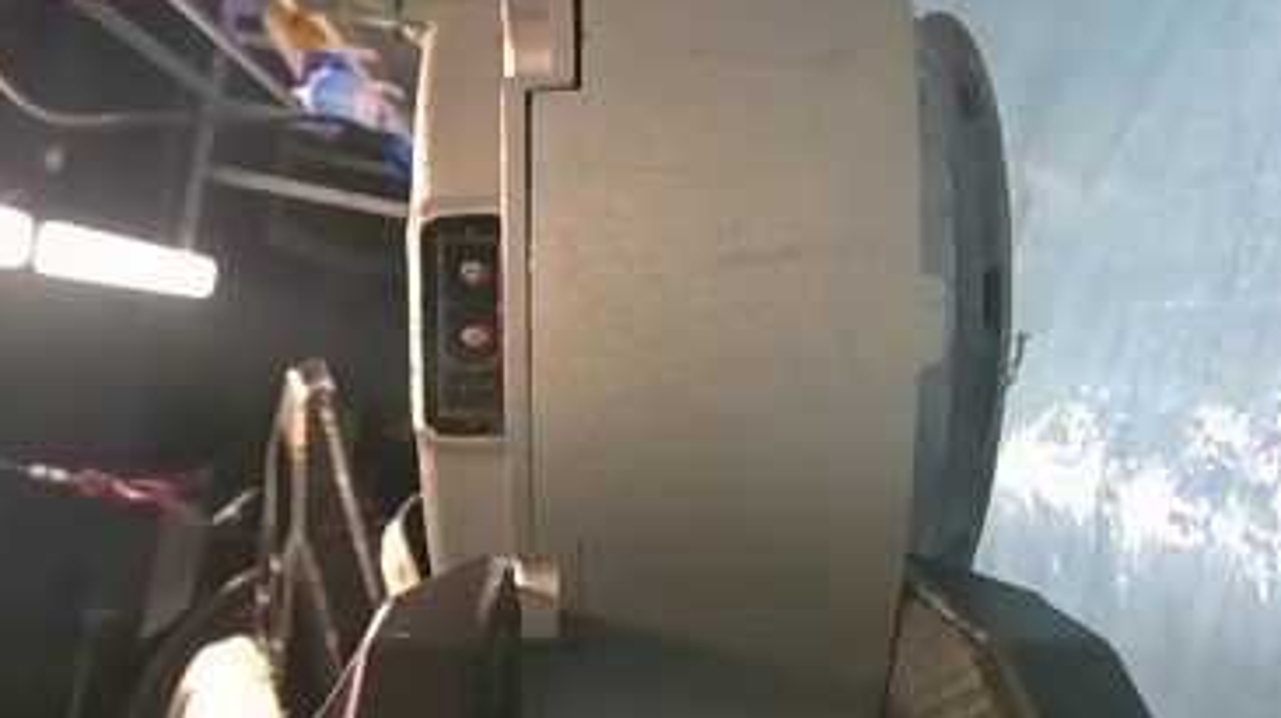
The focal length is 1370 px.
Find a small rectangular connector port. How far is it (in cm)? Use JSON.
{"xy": [460, 246], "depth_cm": 10.0}
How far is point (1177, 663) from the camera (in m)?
0.258
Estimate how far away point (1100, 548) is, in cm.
29.6
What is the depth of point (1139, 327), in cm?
28.7
